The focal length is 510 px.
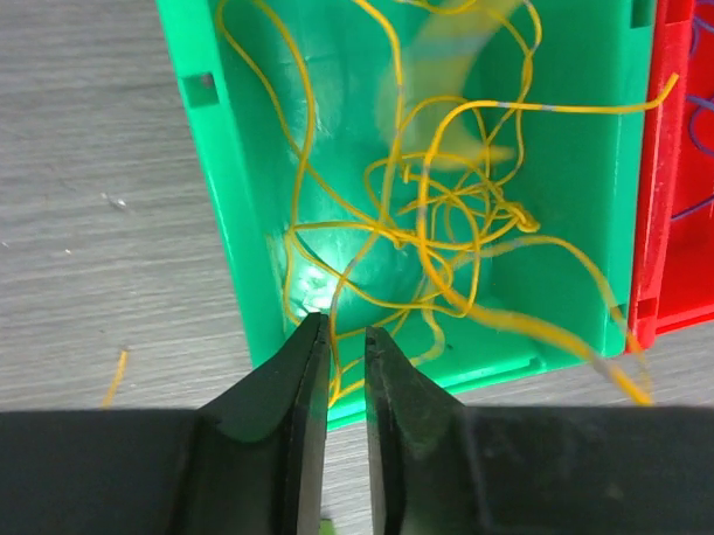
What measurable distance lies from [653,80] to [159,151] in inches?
6.37

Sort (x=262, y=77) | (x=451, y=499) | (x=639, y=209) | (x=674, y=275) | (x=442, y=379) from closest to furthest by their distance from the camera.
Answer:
(x=451, y=499)
(x=639, y=209)
(x=262, y=77)
(x=442, y=379)
(x=674, y=275)

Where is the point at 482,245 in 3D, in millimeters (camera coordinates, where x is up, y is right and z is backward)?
(10, 55, -223)

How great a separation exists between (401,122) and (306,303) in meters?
0.086

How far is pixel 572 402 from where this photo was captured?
0.286 metres

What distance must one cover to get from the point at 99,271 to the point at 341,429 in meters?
0.137

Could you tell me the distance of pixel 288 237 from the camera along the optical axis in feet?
0.685

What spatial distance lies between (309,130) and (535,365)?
13.0cm

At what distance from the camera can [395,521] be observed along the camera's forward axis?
0.063m

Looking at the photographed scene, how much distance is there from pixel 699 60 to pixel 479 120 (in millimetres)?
105

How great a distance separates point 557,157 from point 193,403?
0.185 metres

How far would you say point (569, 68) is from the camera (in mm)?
150

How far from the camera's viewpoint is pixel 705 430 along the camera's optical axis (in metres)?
0.034

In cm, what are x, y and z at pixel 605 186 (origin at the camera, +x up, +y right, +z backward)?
(2.4, 7.4, -14.9)

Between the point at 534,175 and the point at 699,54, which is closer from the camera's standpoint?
the point at 534,175

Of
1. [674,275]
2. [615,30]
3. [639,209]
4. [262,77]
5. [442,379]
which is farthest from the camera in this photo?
[674,275]

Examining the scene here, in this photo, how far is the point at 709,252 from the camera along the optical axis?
24.5 centimetres

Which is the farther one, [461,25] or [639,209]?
[461,25]

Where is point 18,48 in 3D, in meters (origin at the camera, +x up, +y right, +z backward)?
(0.072, -0.112, -0.165)

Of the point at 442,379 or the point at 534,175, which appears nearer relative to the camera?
the point at 534,175

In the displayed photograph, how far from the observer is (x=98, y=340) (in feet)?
0.690

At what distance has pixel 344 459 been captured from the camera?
0.265 m

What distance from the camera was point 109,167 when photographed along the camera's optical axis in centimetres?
18.5
